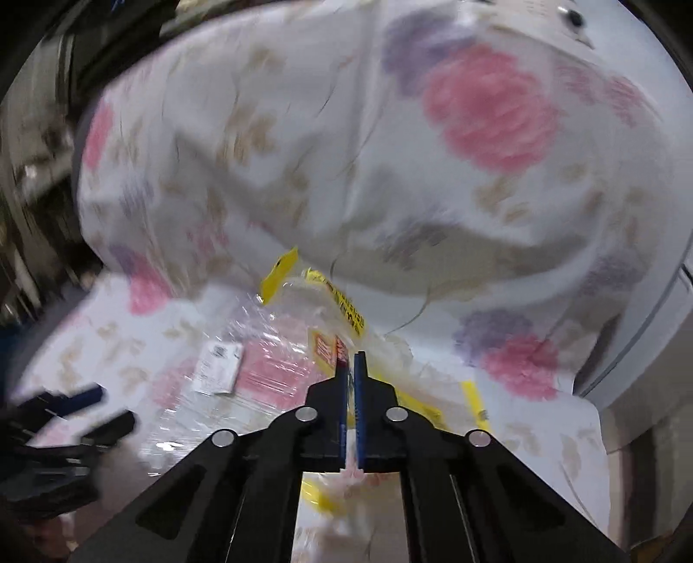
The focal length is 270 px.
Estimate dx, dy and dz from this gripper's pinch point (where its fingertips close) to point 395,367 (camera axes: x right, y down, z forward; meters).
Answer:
(0.043, 0.032, 0.115)

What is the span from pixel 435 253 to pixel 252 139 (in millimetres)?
177

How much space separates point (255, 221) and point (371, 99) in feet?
0.480

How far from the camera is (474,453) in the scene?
0.193 feet

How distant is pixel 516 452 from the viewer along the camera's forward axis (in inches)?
6.40

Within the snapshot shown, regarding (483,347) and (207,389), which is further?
(483,347)

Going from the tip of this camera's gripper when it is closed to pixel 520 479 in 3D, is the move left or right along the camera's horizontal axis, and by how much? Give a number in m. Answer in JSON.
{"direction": "right", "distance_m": 0.044}

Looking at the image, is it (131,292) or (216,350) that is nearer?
(216,350)

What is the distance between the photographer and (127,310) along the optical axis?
293 millimetres

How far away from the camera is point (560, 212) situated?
0.495 feet

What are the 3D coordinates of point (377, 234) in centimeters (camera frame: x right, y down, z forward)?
(2.2, -4.8, 20.8)

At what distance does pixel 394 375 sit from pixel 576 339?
20.7 cm

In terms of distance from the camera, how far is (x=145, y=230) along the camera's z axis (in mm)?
244

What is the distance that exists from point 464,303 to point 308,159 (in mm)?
183

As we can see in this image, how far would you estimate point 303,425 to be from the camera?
7.3cm

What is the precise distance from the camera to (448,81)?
13.8 centimetres

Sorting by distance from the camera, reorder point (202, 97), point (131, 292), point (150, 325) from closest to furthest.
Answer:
point (202, 97)
point (150, 325)
point (131, 292)

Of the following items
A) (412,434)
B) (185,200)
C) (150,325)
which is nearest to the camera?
(412,434)

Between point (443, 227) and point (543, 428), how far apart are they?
204mm

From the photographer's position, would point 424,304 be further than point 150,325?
No

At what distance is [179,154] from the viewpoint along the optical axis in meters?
0.190

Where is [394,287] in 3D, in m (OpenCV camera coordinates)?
(0.042, -0.007, 0.242)

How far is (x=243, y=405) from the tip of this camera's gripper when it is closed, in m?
0.127

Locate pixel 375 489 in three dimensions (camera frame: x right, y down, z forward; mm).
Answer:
(19, 140, 154)

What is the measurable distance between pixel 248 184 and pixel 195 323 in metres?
0.176

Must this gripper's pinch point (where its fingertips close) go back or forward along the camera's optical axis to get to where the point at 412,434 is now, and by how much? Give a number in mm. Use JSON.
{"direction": "back", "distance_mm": 60}

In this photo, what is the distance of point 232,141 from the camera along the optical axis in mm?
183
